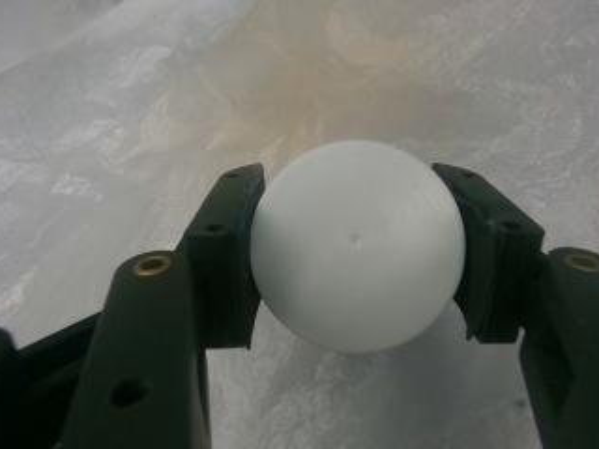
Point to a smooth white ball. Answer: (358, 246)
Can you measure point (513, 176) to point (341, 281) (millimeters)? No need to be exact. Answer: 84 mm
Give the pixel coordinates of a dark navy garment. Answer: I can't find the dark navy garment in this picture.
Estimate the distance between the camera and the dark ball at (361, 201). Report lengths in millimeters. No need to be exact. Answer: There isn't a dark ball in this view.
